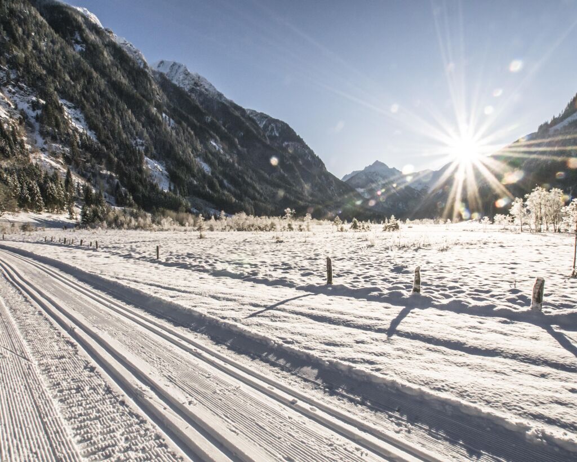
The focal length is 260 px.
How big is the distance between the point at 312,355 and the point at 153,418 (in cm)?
203

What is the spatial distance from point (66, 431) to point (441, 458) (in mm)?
3209

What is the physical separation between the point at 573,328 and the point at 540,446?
3.62 m

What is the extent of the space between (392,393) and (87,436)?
300cm

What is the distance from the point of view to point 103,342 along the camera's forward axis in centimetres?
405

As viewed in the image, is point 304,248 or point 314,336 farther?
point 304,248

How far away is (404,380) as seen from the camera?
10.3ft

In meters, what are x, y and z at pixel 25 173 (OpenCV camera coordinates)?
(-65.39, -14.34, 65.25)

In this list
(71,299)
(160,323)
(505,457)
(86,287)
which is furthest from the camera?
(86,287)

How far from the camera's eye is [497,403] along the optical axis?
2725 mm

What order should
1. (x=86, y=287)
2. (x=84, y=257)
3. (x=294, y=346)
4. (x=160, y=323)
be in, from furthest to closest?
(x=84, y=257) > (x=86, y=287) > (x=160, y=323) > (x=294, y=346)

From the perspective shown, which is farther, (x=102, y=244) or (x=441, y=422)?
(x=102, y=244)

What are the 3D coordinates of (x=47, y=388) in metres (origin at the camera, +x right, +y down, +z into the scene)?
(-2.68, 1.75, 2.92)

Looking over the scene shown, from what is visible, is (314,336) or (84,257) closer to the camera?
(314,336)

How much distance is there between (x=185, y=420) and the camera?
8.16 ft

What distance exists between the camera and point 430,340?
164 inches

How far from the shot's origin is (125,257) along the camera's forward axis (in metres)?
14.5

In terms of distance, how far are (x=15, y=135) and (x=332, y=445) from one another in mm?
112608

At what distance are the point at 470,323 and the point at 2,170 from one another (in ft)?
295

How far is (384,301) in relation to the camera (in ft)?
20.3

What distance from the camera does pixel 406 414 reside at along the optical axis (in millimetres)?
2662

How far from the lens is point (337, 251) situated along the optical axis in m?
13.8

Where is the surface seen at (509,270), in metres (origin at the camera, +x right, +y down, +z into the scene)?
(6.94, 1.25, 8.24)
